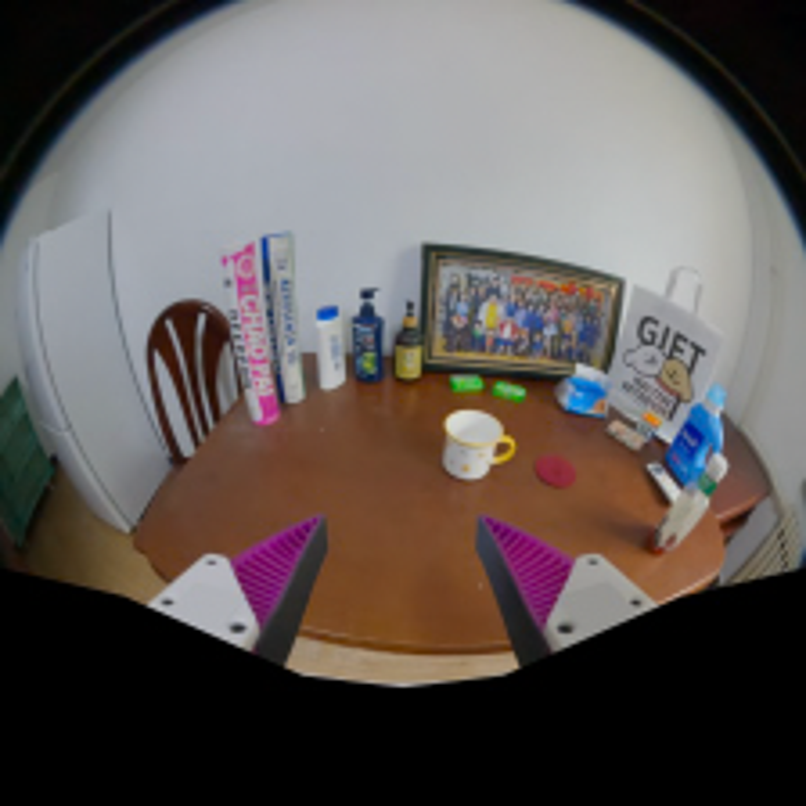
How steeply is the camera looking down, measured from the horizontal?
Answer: 34 deg
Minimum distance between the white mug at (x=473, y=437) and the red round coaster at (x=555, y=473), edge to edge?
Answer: 8 cm
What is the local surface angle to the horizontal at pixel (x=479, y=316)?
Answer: 78 deg
